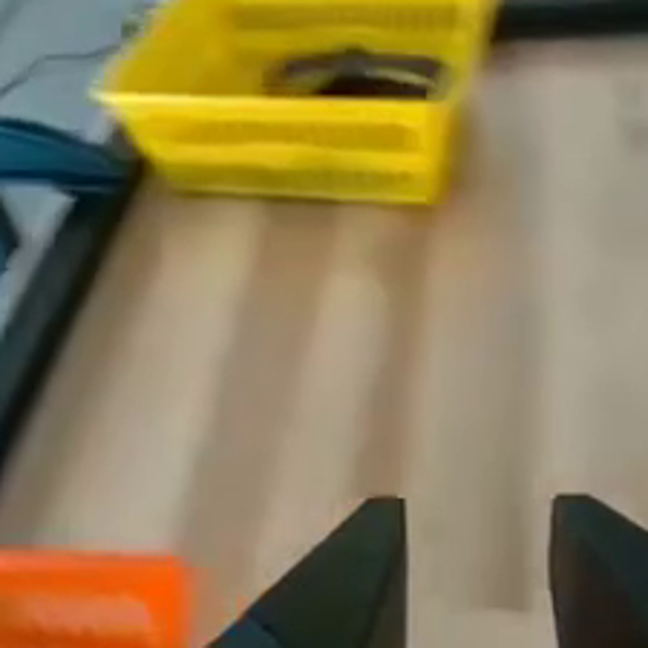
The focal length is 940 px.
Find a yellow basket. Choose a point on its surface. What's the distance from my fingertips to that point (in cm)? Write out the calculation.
Where the fingertips would meet: at (490, 543), depth ~ 11.0 cm
Yellow basket: at (228, 139), depth ~ 39.1 cm
Ahead = object depth - fingertip depth = 39.1 - 11.0 = 28.1 cm
Right of the fingertips ~ -8.3 cm
Down from the fingertips ~ -12.0 cm
Total distance = sqrt(ahead**2 + right**2 + down**2) = sqrt(28.1**2 + (-8.3)**2 + (-12.0)**2) = 31.7 cm
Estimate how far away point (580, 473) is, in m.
0.296
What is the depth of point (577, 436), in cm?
30.7
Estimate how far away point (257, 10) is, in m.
0.454
